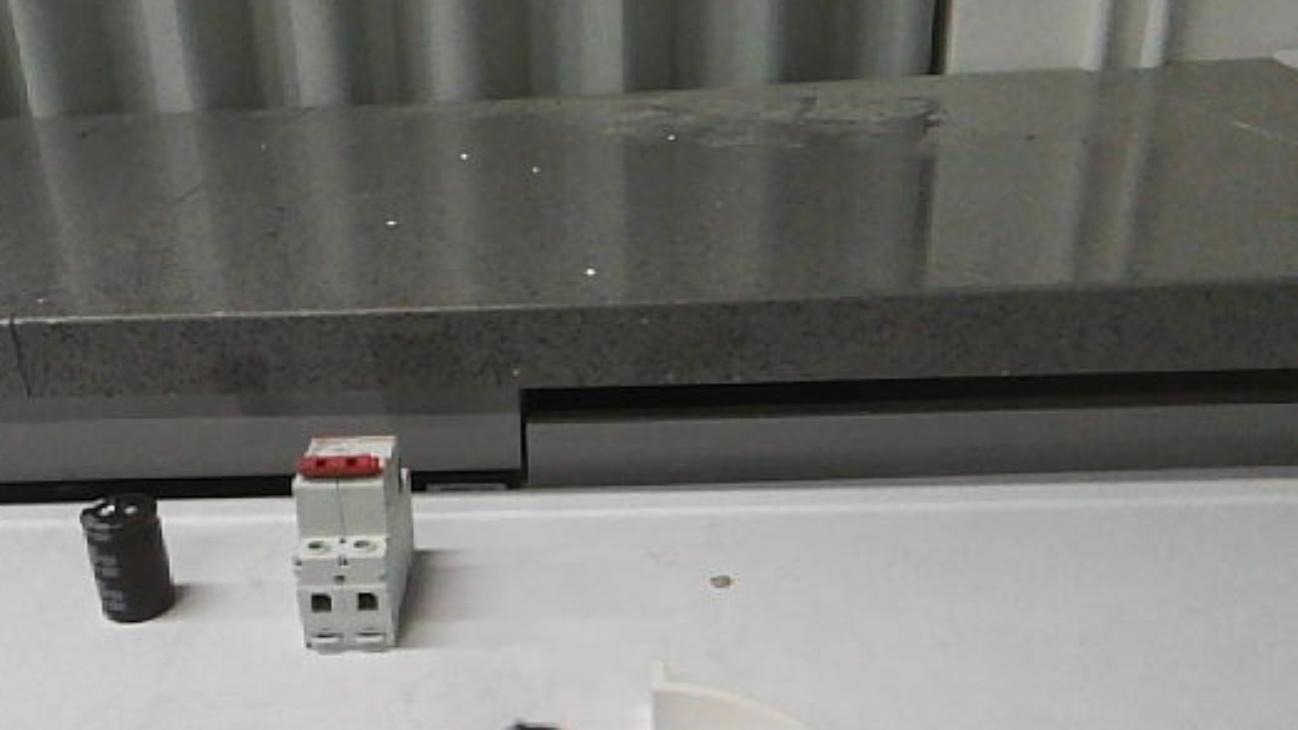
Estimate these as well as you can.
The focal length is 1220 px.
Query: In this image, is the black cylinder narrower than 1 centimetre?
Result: no
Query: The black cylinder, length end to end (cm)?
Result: 5.2
